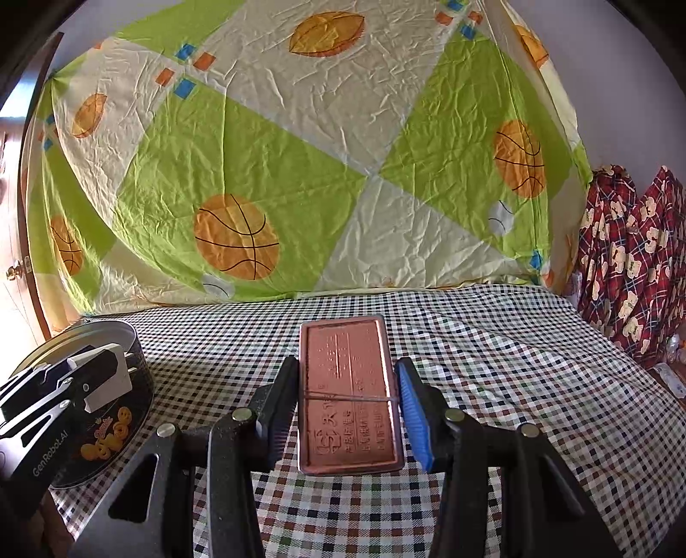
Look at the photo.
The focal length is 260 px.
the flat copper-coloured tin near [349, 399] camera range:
10.4 centimeters.
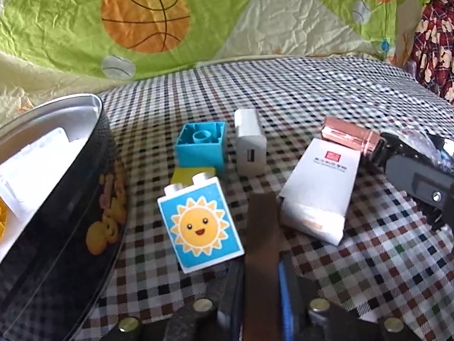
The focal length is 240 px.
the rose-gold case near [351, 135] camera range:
17.7 centimeters.
